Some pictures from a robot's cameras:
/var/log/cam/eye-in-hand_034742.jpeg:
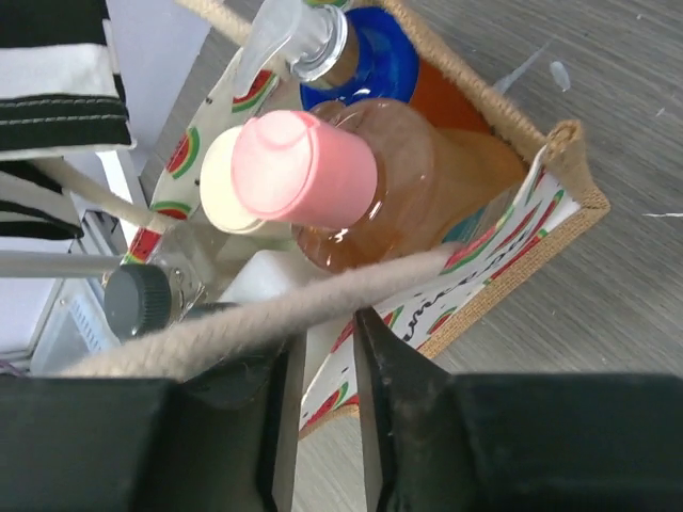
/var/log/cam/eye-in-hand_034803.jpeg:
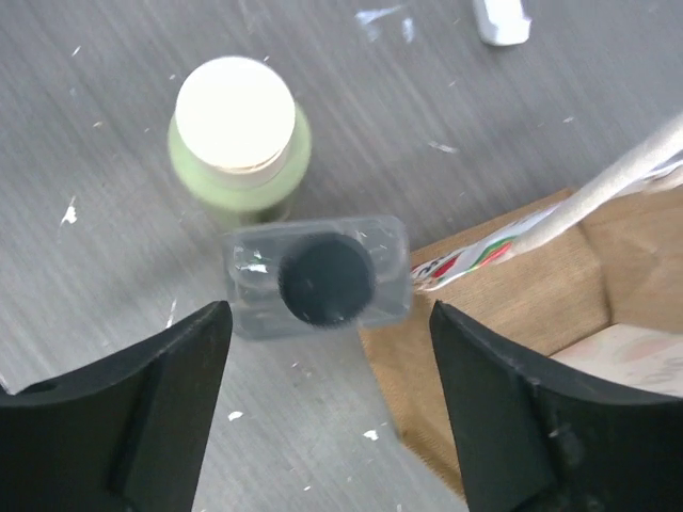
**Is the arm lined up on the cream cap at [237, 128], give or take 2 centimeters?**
No.

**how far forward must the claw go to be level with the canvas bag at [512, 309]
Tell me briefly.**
Around 11.2 centimeters forward.

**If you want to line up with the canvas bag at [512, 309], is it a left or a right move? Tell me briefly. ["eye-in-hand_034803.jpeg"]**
Right.

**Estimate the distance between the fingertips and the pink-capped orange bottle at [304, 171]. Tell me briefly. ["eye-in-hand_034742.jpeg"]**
6.5 centimeters in a straight line.

